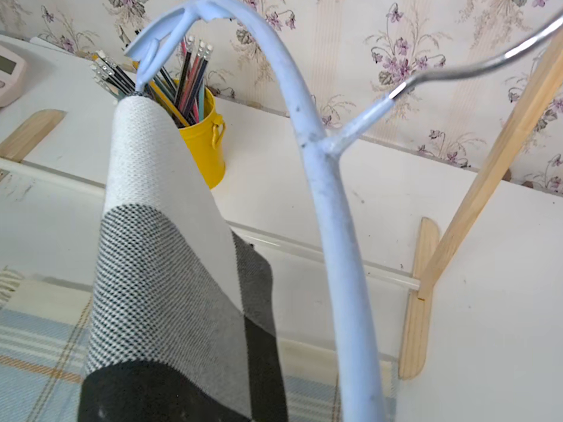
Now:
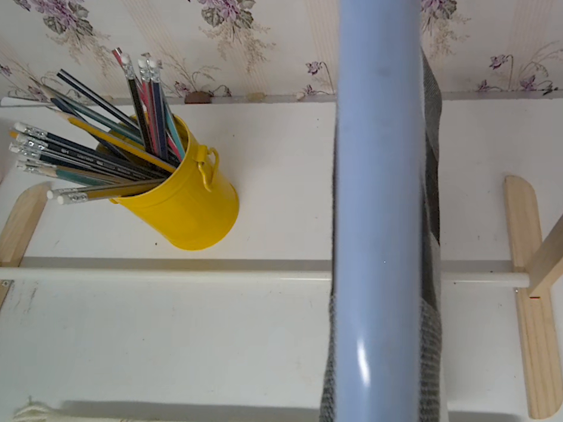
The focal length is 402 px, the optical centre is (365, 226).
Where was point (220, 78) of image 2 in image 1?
[231, 82]
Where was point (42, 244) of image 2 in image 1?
[44, 155]
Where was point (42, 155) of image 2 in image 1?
[108, 78]
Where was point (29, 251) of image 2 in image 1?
[29, 157]
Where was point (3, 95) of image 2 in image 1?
[34, 35]
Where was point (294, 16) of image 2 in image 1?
[303, 57]
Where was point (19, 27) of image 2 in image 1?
out of view
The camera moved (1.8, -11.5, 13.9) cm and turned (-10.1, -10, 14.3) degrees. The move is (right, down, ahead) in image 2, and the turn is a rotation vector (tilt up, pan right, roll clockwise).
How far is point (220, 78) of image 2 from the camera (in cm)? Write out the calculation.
In image 1: (231, 82)
Lens distortion: small, but non-square pixels can throw off triangulation
Depth by eye ≈ 55.0 cm
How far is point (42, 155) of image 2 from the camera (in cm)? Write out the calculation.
In image 1: (108, 78)
Lens distortion: small, but non-square pixels can throw off triangulation
Depth by eye ≈ 33.1 cm
